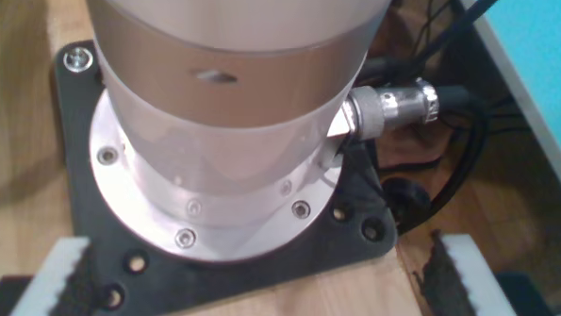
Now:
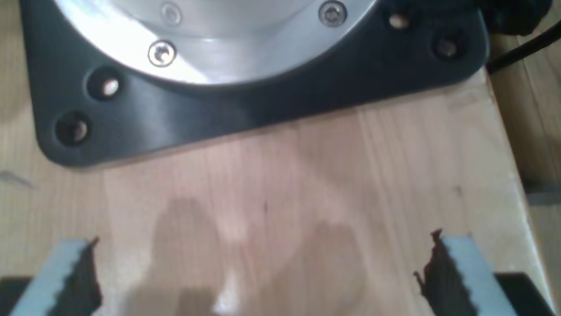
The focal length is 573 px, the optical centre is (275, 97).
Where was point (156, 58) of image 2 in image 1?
[180, 241]
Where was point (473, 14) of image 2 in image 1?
[385, 210]
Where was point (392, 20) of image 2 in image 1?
[335, 213]
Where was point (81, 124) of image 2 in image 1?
[114, 293]
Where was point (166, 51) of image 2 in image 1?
[187, 236]
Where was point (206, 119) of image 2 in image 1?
[212, 286]
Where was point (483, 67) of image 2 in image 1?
[394, 246]
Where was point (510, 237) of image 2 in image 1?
out of view
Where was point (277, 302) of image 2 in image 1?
out of view
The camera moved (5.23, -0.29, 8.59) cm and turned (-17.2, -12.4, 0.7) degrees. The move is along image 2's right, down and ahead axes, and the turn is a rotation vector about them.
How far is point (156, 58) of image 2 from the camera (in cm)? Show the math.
In image 1: (180, 241)
Lens distortion: small
With the camera's turn undone = (180, 241) rotated by (17.2, 12.4, -0.7) degrees = (307, 65)
Shift in x = 307 - 156 = 151 px
Pixels from centre = 307 - 275 = 32 px
Depth = (focal length · move right - pixels from centre · move ahead) / shift = (573 · 5.23 - 32 · 8.59) / 151 = (2996.79 - 274.88) / 151 = 2721.91 / 151 = 18.0 cm
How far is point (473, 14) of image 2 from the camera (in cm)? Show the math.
In image 1: (385, 210)
Lens distortion: small
With the camera's turn undone = (385, 210) rotated by (17.2, 12.4, -0.7) degrees = (520, 35)
Shift in x = 520 - 473 = 47 px
Pixels from centre = 520 - 275 = 245 px
Depth = (focal length · move right - pixels from centre · move ahead) / shift = (573 · 5.23 - 245 · 8.59) / 47 = (2996.79 - 2104.55) / 47 = 892.24 / 47 = 19.0 cm
